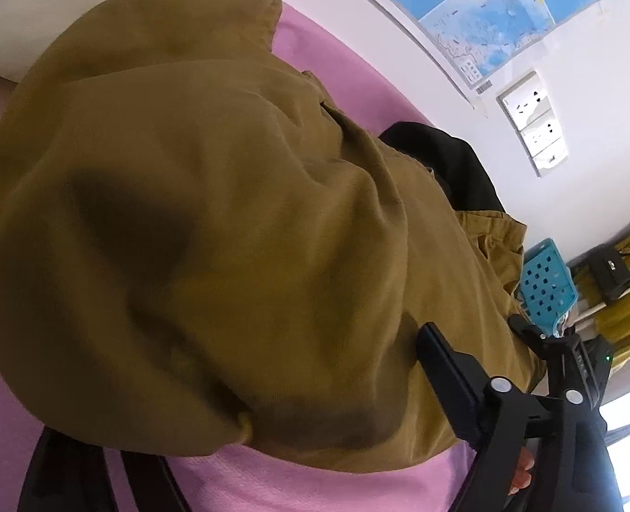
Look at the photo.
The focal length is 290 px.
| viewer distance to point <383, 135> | 377 millimetres. |
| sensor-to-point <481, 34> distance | 246 millimetres. |
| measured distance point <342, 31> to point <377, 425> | 384 millimetres. |
